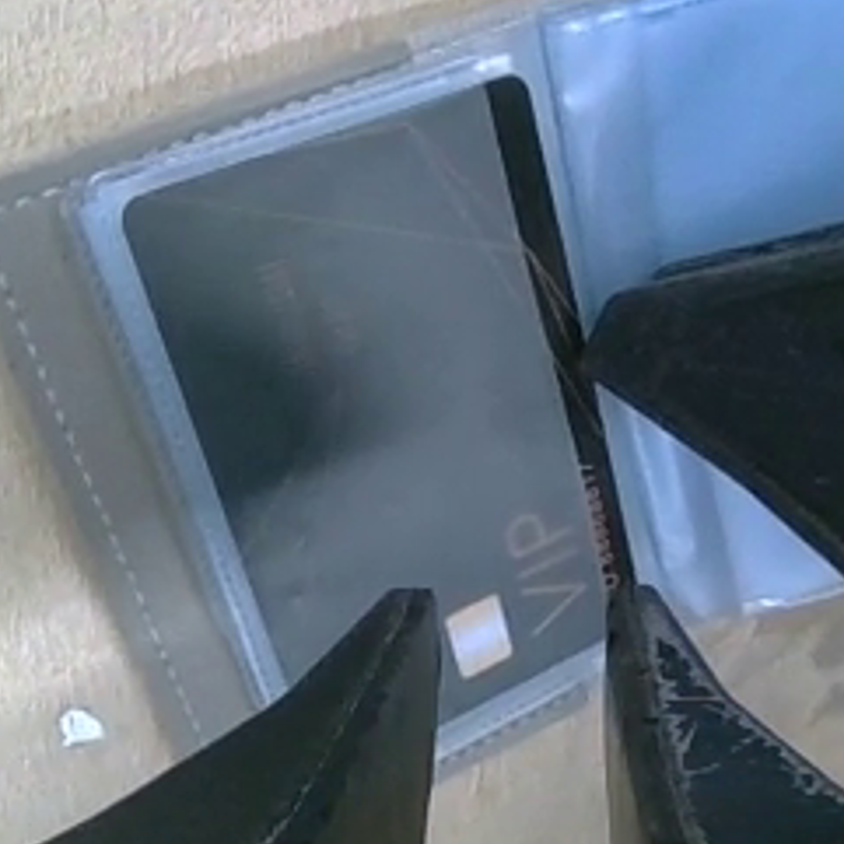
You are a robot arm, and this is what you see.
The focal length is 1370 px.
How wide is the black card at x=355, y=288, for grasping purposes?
~4.9 cm

